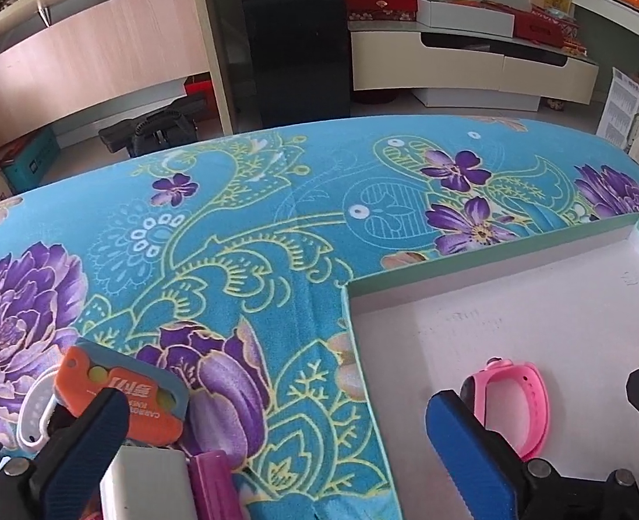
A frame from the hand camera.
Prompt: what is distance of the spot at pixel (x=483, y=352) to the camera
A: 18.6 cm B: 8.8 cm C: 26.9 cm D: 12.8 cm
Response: A

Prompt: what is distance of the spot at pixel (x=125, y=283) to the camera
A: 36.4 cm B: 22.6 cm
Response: B

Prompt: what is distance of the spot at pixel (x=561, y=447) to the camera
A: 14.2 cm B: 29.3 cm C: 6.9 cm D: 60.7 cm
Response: A

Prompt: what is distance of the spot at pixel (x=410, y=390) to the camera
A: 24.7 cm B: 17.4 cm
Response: B

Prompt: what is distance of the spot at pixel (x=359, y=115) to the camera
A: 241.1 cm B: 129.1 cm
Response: B

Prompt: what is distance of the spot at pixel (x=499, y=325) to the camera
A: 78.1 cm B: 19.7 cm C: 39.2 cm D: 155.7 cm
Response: B

